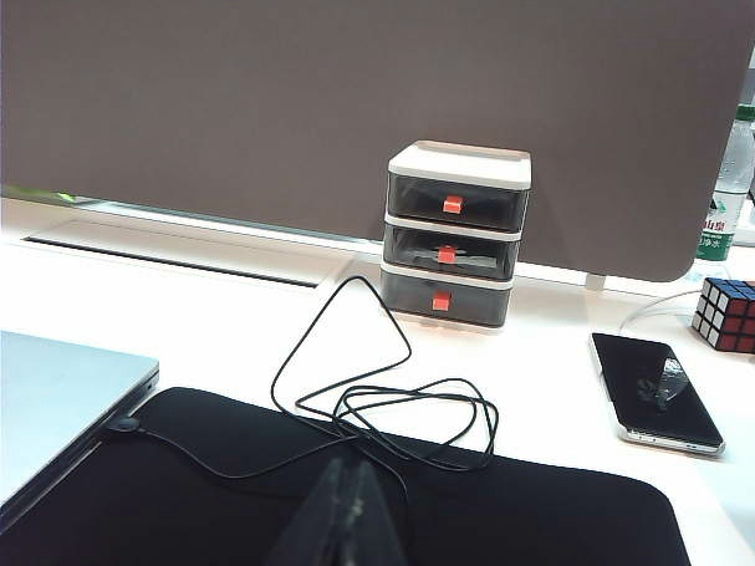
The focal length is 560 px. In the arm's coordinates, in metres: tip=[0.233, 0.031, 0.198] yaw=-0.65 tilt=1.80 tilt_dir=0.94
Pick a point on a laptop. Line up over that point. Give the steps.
Laptop: pixel (62, 391)
Going straight down, the gripper lands: below the picture
Offset right in the picture ≈ -0.215 m
Offset up in the picture ≈ 0.260 m
Picture right, in the arm's axes = (cos(yaw), sin(yaw)) = (cos(-0.65), sin(-0.65)) = (0.796, -0.605)
Picture up, in the arm's axes = (-sin(yaw), cos(yaw)) = (0.605, 0.796)
Move = offset right · picture right + offset up · picture up = -0.215 · (0.796, -0.605) + 0.260 · (0.605, 0.796) = (-0.014, 0.337) m
Target = tip + move = (0.233, 0.031) + (-0.014, 0.337) = (0.219, 0.368) m
Distance to move = √((-0.014)² + 0.337²) = 0.337 m
Lined up before the move (within 0.02 m)? 0.337 ≥ 0.02, so no
